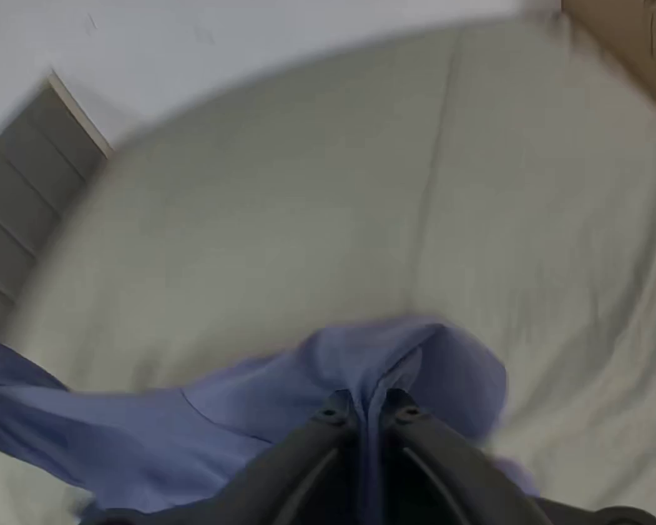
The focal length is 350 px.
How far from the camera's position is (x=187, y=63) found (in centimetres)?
88.0

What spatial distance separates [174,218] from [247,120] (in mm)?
273

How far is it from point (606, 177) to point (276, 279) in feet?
1.31

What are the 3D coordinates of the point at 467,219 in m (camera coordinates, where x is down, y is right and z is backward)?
(-0.045, 0.146, -0.349)

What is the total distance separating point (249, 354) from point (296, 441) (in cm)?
29.0

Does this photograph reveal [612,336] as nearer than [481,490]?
No

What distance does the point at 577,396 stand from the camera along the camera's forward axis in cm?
21.6

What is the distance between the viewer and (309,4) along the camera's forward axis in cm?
72.1

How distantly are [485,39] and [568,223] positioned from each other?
525 mm

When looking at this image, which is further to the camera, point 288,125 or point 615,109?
point 288,125

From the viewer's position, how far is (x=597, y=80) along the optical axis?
404 mm

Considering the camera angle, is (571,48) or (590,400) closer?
(590,400)

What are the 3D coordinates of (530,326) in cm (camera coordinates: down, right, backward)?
(5.6, 16.9, -26.4)

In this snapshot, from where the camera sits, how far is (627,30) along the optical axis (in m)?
0.36

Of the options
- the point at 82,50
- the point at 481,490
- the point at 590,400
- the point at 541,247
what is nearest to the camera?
the point at 481,490

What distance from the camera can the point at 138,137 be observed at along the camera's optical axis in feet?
3.37

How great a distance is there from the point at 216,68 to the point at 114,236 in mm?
565

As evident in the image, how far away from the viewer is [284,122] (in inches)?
24.88

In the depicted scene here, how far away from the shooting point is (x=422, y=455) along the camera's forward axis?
0.07 m

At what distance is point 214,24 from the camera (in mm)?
780

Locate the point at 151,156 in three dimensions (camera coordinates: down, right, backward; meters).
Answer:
(-0.269, -0.465, -0.831)

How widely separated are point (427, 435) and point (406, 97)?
56.3cm

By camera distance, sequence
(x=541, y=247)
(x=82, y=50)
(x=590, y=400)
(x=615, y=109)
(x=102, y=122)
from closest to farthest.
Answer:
(x=590, y=400)
(x=541, y=247)
(x=615, y=109)
(x=82, y=50)
(x=102, y=122)
